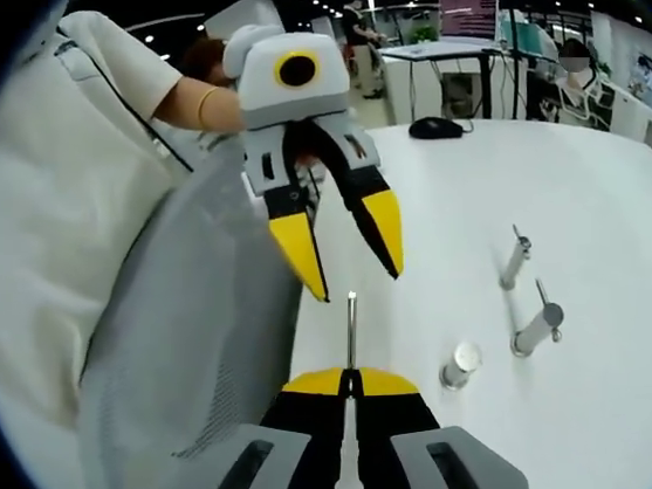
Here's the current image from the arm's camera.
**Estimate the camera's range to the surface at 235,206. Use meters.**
0.283 m

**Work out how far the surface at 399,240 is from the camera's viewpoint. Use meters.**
0.127 m

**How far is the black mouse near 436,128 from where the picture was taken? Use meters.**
0.403 m

